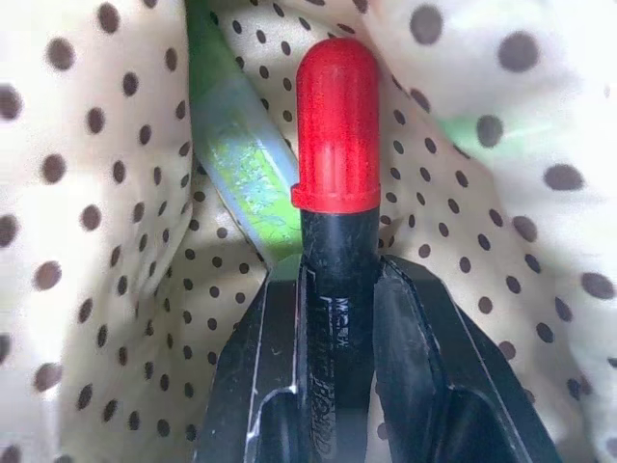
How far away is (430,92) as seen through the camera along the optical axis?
0.217 ft

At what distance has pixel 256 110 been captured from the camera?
115mm

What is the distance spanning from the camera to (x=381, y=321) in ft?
0.27

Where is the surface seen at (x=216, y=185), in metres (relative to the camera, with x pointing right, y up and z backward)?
(-0.027, 0.014, -0.116)

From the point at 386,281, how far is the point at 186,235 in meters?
0.07

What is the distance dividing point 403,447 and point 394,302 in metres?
0.03

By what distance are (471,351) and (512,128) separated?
3.7 centimetres

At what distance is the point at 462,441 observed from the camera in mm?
61

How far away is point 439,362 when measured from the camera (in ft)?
0.20

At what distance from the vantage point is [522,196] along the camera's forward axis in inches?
2.59

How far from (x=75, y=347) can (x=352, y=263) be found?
2.23 inches

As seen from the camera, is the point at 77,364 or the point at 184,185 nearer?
the point at 77,364

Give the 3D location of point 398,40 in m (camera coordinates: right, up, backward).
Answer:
(0.016, 0.033, -0.065)

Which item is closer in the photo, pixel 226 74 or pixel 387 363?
pixel 387 363

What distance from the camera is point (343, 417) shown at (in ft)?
0.31

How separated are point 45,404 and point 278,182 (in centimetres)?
7.8

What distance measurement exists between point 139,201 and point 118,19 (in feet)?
0.11

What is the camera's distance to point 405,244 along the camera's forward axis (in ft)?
0.40

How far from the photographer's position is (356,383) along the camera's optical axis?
0.09 metres

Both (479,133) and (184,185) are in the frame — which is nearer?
(479,133)

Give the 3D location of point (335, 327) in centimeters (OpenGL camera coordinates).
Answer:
(0.7, -2.2, -8.8)
